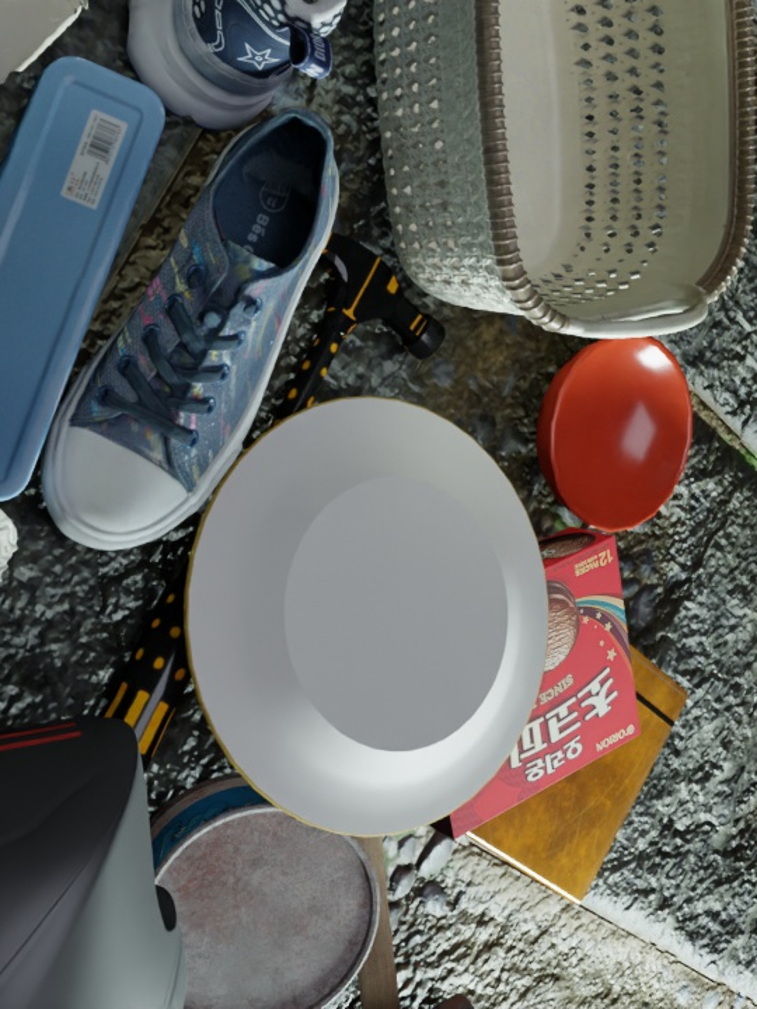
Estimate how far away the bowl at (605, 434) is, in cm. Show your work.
Edge pixels: (614, 339), (614, 532)
Real size across the line of sight ≈ 11.9 cm
Apparent size = 532 - 339 = 193 px
Focal length ≈ 1290 px
Depth = focal length × real size / apparent size = 1290 × 11.9 / 193 = 79.5 cm
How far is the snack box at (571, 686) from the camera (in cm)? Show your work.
Edge pixels: (575, 529), (474, 829)
Real size across the line of sight ≈ 18.8 cm
Apparent size = √((575 - 474)² + (829 - 529)²) = 317 px
Depth = focal length × real size / apparent size = 1290 × 18.8 / 317 = 76.5 cm
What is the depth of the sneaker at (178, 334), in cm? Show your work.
Edge pixels: (331, 131), (69, 540)
Real size across the line of sight ≈ 22.9 cm
Apparent size = √((331 - 69)² + (540 - 131)²) = 486 px
Depth = focal length × real size / apparent size = 1290 × 22.9 / 486 = 60.8 cm
